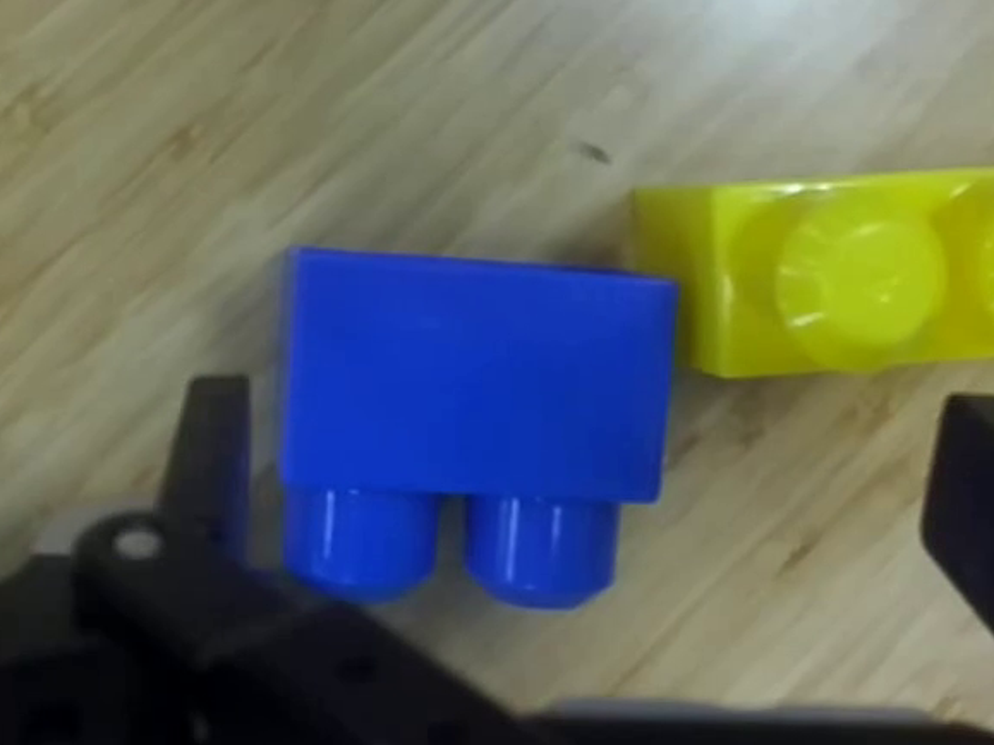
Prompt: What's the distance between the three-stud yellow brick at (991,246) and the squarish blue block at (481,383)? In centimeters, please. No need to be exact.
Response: about 8 centimeters

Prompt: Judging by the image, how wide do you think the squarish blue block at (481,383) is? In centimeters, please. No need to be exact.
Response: about 6 centimeters

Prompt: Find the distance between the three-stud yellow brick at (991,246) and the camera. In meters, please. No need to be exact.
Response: about 0.19 meters

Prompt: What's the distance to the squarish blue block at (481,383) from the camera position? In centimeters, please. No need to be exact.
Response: about 20 centimeters

